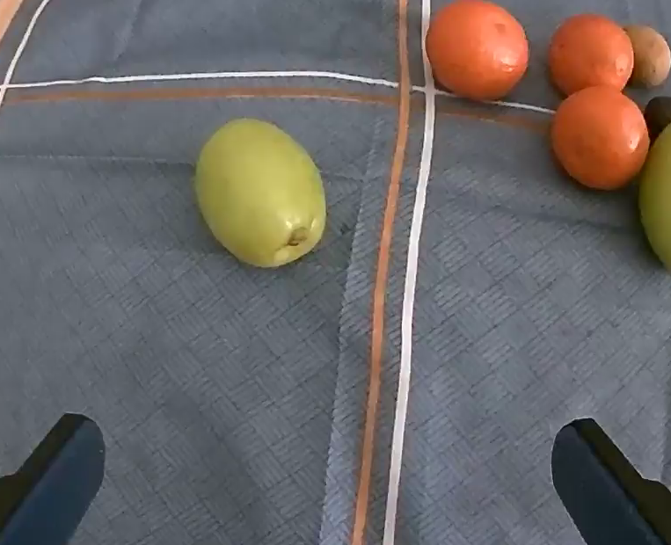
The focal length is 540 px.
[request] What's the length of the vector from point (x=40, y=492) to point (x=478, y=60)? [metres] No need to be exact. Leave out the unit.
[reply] 0.17
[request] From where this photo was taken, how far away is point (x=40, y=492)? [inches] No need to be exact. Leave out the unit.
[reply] 3
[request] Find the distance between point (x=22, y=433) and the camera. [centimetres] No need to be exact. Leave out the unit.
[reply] 16
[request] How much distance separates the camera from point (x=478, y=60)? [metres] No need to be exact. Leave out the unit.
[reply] 0.17
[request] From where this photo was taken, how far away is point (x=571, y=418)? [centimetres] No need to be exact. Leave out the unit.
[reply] 15
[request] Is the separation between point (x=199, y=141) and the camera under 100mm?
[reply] No
